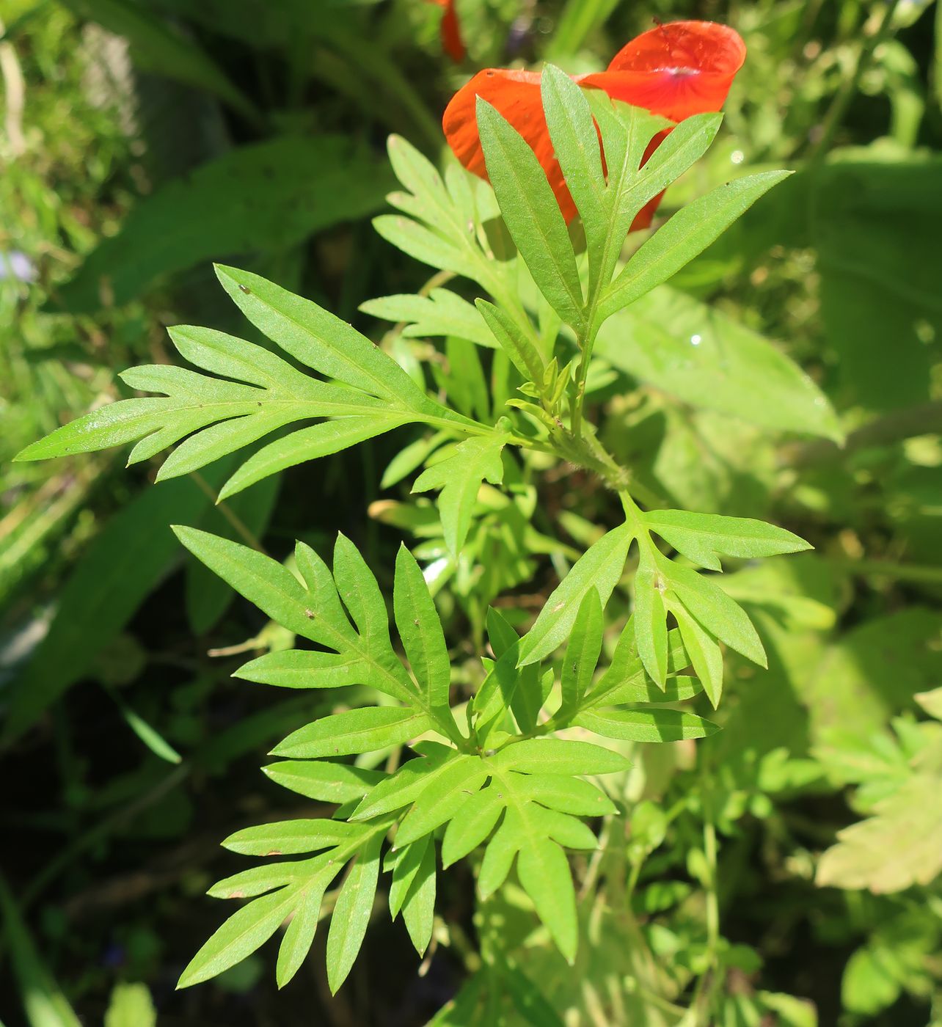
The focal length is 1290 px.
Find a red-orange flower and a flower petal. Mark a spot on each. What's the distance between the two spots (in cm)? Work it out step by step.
Red-orange flower: at (631, 79), depth ≈ 26.0 cm
Flower petal: at (675, 69), depth ≈ 26.8 cm
Difference in the image plane ≈ 1.1 cm
Depth difference = 26.8 − 26.0 = 0.8 cm
Straight-line distance = √(difference in the image plane² + depth difference²) = √(1.1² + 0.8²) = 1.4 cm
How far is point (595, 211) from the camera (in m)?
0.25
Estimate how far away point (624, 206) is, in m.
0.25
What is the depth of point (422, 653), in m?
0.25
